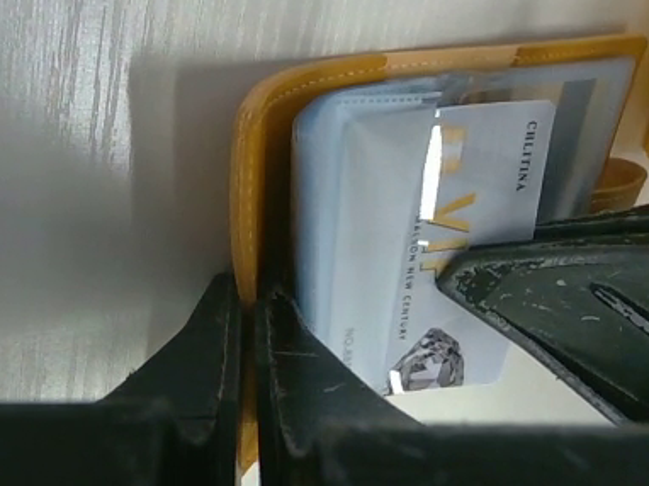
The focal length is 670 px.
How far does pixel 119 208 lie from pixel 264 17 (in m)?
0.04

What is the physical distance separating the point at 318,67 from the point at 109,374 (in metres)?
0.08

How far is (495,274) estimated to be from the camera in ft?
0.56

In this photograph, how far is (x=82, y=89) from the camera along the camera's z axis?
0.349ft

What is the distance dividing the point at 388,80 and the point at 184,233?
0.180ft

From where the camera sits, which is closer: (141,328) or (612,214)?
(141,328)

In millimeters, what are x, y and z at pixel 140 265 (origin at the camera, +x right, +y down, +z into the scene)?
(-37, 5, 130)

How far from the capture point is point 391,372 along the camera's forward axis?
7.06 inches

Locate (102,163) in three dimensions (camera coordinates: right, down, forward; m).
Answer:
(-0.040, -0.014, 0.115)

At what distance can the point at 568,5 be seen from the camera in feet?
0.61

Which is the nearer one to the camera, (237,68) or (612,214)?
(237,68)

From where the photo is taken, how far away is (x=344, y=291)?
0.15 meters

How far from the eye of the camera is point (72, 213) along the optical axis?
0.379 ft

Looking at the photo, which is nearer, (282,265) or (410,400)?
(282,265)

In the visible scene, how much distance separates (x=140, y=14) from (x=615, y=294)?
0.13 m

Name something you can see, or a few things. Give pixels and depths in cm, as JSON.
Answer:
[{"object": "white printed card", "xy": [479, 221], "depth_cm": 17.0}]

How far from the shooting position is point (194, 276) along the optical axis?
14.1cm

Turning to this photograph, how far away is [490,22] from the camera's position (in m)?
0.17
